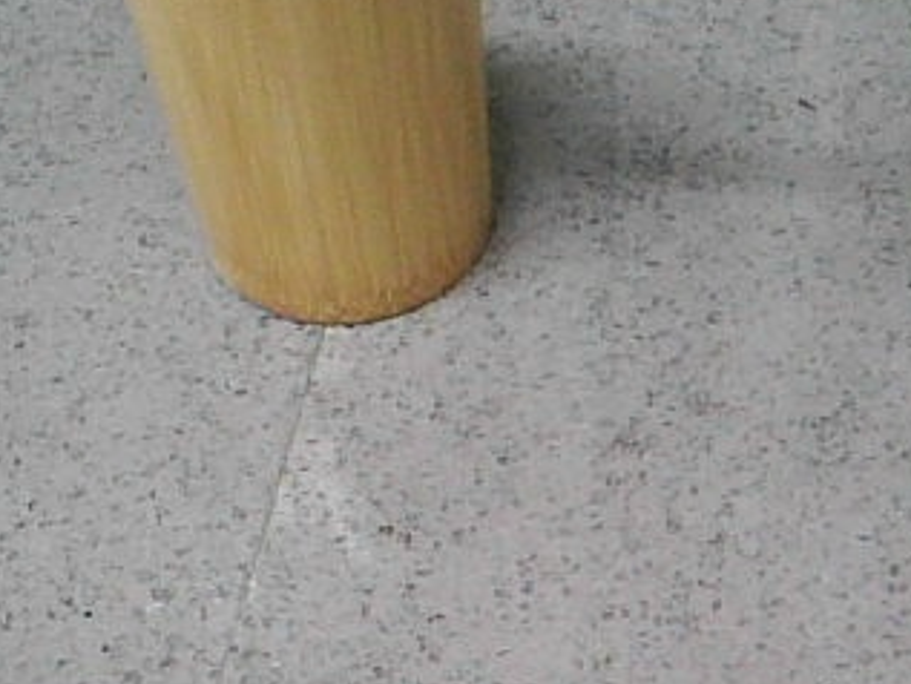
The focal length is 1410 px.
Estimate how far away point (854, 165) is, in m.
0.408
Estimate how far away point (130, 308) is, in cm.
38.0
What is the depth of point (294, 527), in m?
0.342
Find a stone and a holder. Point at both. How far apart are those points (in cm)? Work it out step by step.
Stone: at (254, 564), depth ≈ 33.6 cm
Holder: at (294, 61), depth ≈ 30.2 cm
Gap across the image ≈ 11.0 cm
Depth gap = 33.6 − 30.2 = 3.4 cm
Straight-line distance = √(gap across the image² + depth gap²) = √(11.0² + 3.4²) = 11.5 cm
